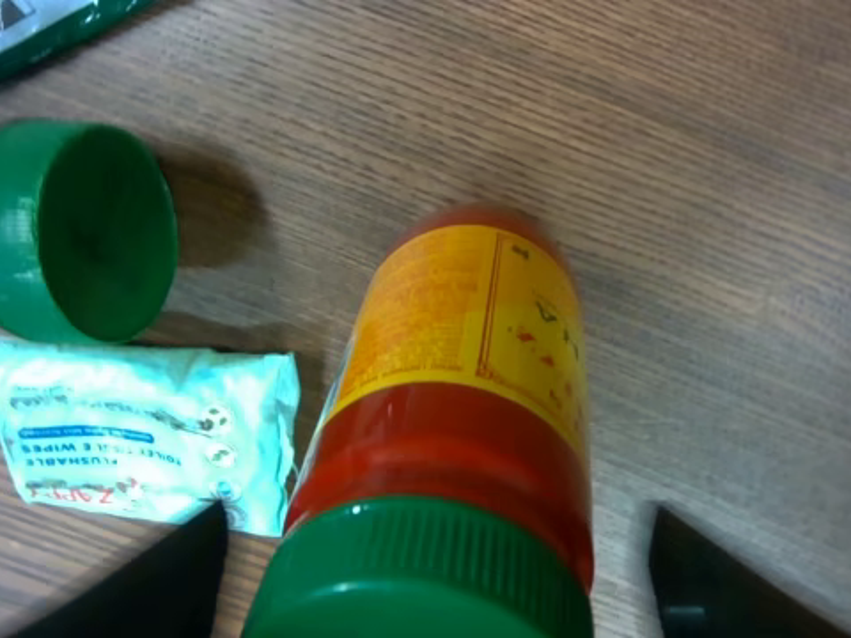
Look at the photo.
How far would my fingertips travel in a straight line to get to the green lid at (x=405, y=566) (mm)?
20 millimeters
